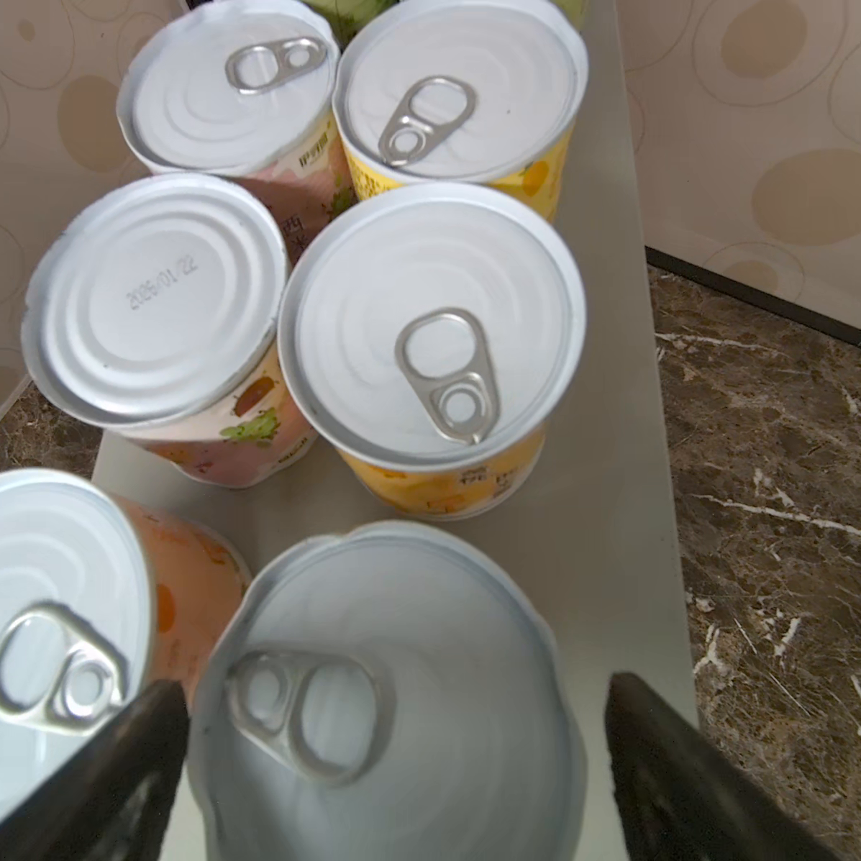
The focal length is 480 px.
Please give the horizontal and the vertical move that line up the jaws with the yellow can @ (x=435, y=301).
1.2 centimeters right, 5.9 centimeters up
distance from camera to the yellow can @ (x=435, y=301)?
12.2 centimeters
